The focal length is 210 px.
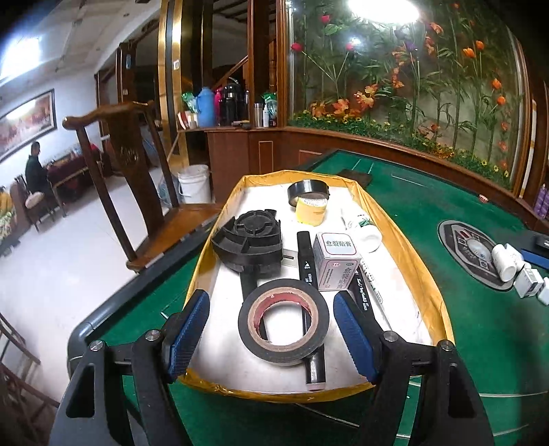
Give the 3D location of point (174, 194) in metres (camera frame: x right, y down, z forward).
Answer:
(-0.433, -0.189, 0.857)

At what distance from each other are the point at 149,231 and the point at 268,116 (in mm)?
1174

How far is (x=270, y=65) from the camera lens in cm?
121.8

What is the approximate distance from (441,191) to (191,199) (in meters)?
1.87

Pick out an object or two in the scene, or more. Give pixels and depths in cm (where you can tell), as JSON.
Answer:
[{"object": "yellow tray", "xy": [425, 274], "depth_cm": 14.1}, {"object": "black marker", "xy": [307, 323]}, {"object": "black tape roll", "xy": [283, 325], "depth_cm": 15.8}]

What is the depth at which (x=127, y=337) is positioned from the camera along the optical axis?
140mm

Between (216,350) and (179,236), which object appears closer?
(216,350)

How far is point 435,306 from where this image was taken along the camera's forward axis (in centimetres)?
12.0

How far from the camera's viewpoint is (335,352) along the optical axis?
0.14 metres

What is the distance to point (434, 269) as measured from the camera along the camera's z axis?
207 millimetres

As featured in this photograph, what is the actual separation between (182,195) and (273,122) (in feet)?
3.54

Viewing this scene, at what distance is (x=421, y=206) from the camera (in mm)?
348

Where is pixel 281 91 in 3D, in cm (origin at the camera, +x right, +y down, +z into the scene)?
(7.2, -100.7, 120.4)

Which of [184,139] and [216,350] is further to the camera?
[184,139]

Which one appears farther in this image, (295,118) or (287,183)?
(295,118)

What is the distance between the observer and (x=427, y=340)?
0.12m

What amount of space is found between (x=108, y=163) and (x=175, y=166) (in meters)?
2.25

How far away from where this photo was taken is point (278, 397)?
86mm
